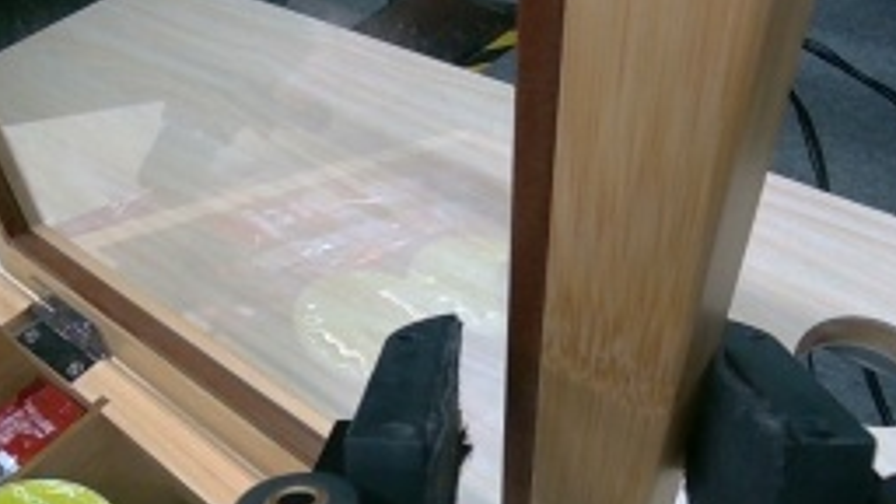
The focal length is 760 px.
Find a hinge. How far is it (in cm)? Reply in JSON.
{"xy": [61, 334], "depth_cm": 22.5}
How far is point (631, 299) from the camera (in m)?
0.08
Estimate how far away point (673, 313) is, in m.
0.08
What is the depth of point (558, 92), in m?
0.07
